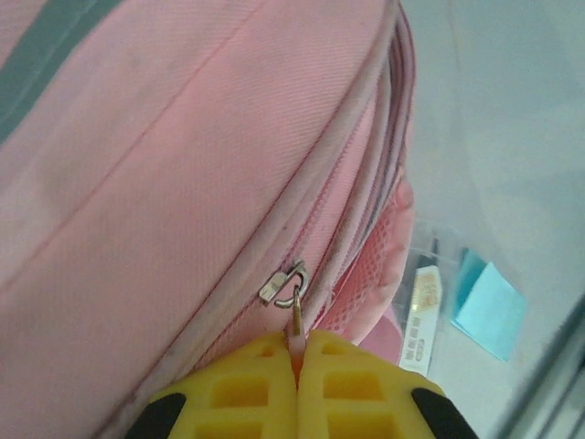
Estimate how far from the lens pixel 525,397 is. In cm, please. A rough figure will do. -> 28
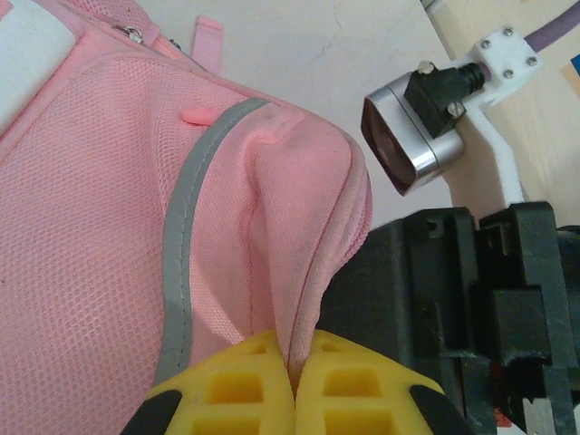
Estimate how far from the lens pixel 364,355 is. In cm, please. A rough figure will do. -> 8
